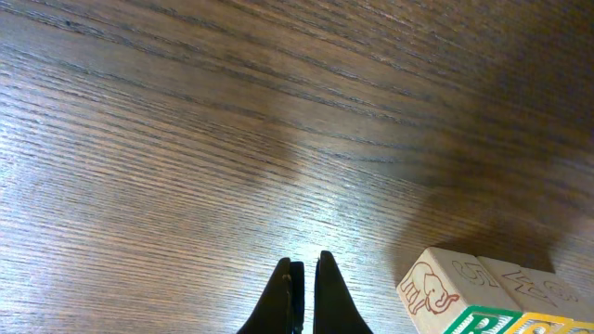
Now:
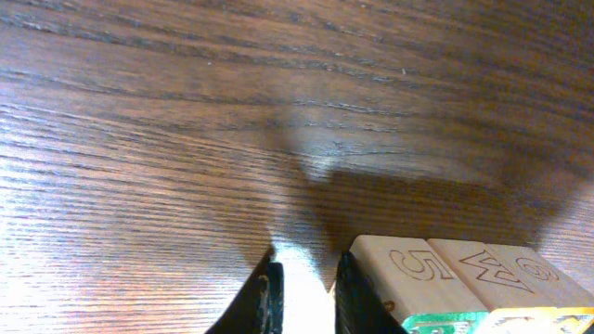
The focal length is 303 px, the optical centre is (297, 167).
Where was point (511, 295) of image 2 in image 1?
[536, 304]
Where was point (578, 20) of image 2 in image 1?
out of view
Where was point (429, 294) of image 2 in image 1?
[478, 291]
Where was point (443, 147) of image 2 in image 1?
[500, 188]
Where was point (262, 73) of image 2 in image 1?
[397, 128]
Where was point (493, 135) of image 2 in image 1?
[537, 184]
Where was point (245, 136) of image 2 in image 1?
[374, 165]
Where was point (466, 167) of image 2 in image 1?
[513, 204]
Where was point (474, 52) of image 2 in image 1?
[535, 127]
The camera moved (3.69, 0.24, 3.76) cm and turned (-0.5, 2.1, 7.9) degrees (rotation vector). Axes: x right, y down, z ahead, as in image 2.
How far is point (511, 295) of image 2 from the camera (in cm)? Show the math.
Match in image 1: (536, 304)
Lens distortion: small
Corrected for the turn = (536, 304) rotated by (0.5, -2.1, -7.9) degrees = (533, 265)
Disparity in y = 265 - 295 = -30 px
Pixels from centre = 265 - 167 = 98 px
Depth = (focal length * move down - pixels from centre * move ahead) / disparity = (303 * 0.24 - 98 * 3.76) / (-30) = (72.72 - 368.48) / (-30) = -295.76 / (-30) = 9.9 cm
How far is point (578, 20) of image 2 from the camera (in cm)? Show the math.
Match in image 1: out of view, so can't triangulate
Depth by eye: about 8.4 cm
